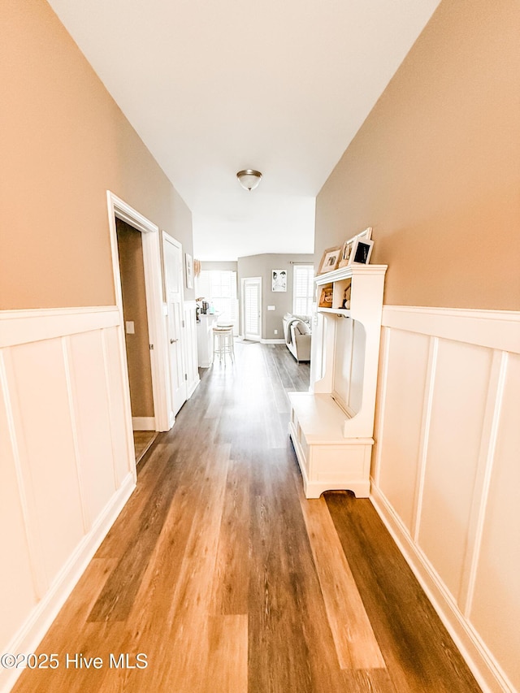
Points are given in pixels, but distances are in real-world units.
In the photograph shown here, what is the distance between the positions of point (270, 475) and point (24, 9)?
2744 millimetres

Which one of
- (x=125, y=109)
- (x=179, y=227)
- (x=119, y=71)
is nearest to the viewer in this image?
(x=119, y=71)

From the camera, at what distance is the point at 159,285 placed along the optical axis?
2.66 meters

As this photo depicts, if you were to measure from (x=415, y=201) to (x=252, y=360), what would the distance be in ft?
16.7

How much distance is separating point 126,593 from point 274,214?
455cm

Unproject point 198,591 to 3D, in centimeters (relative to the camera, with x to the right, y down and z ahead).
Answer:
(-28, 114, 130)

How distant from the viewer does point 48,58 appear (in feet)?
4.01

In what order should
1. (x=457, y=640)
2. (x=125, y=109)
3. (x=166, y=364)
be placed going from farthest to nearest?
1. (x=166, y=364)
2. (x=125, y=109)
3. (x=457, y=640)

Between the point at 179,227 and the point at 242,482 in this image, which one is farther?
the point at 179,227

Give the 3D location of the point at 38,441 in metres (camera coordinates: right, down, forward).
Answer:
(-0.91, 0.39, 1.16)

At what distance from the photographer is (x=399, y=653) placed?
1063 millimetres

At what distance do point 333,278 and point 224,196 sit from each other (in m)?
2.23

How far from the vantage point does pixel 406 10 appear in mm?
1237

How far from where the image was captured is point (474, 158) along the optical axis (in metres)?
1.03

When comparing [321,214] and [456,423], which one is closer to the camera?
[456,423]

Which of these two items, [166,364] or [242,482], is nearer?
[242,482]

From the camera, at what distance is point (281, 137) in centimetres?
223

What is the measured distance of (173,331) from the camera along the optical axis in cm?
322

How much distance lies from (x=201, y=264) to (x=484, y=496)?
32.2 feet

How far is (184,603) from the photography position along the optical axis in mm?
1250

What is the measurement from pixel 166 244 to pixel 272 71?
1.81 meters

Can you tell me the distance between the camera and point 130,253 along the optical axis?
268 centimetres

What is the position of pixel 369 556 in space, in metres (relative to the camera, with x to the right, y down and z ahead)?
(0.57, 1.10, 1.47)
